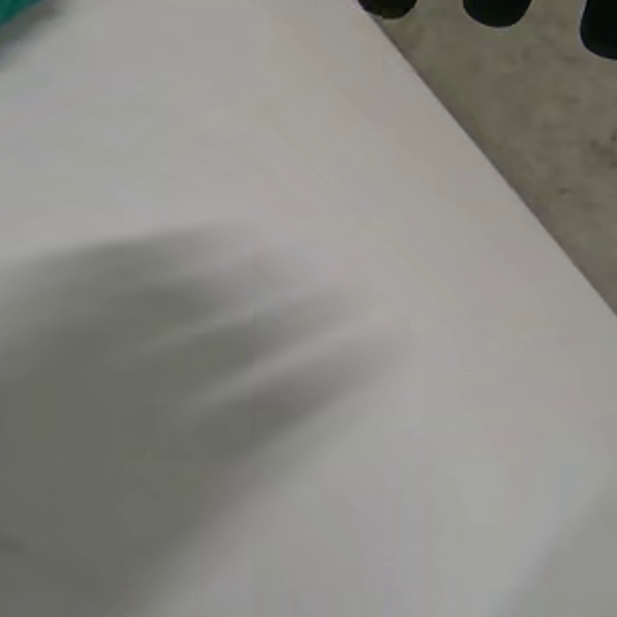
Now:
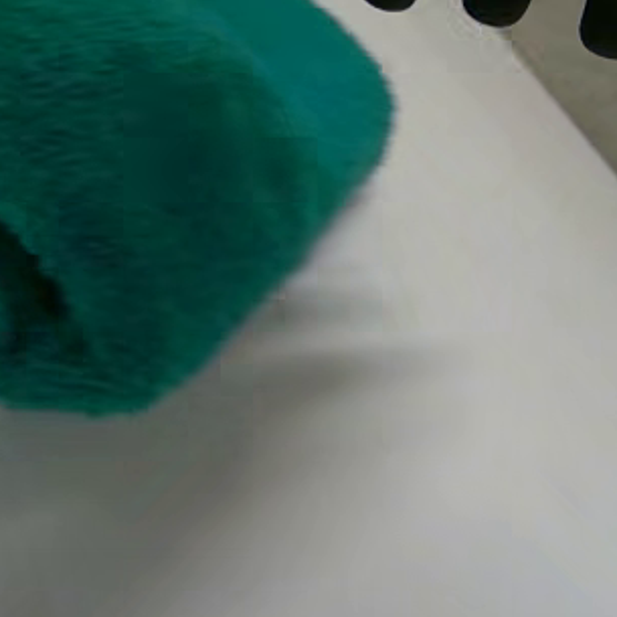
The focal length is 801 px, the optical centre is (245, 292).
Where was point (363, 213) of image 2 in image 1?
[56, 23]
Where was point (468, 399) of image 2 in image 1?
[158, 184]
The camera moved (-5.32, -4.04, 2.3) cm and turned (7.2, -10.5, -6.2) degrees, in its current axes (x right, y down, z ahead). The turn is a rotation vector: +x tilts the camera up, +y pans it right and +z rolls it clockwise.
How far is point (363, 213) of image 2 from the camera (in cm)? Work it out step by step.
Match in image 1: (56, 23)
Lens distortion: small
Corrected for the turn = (56, 23) rotated by (-7.2, 10.5, 6.2) degrees = (233, 126)
Disparity in x = 233 - 363 = -130 px
Pixels from centre = 233 - 245 = -12 px
Depth = (focal length × move right - pixels from centre × move ahead) / disparity = (801 × (-5.32) - (-12) × 2.3) / (-130) = (-4261.32 - (-27.6)) / (-130) = -4233.72 / (-130) = 32.6 cm
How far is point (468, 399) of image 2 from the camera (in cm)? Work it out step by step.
Match in image 1: (158, 184)
Lens distortion: small
Corrected for the turn = (158, 184) rotated by (-7.2, 10.5, 6.2) degrees = (312, 285)
Disparity in x = 312 - 468 = -156 px
Pixels from centre = 312 - 245 = 67 px
Depth = (focal length × move right - pixels from centre × move ahead) / disparity = (801 × (-5.32) - 67 × 2.3) / (-156) = (-4261.32 - 154.1) / (-156) = -4415.42 / (-156) = 28.3 cm
